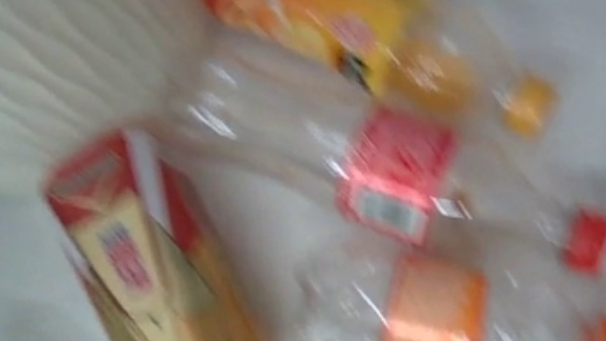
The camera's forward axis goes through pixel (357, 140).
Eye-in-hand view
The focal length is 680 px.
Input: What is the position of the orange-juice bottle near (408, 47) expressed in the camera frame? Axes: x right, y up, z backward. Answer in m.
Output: (0.026, 0.047, -0.341)
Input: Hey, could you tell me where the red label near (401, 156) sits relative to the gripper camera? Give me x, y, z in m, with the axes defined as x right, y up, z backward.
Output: (0.021, -0.008, -0.318)
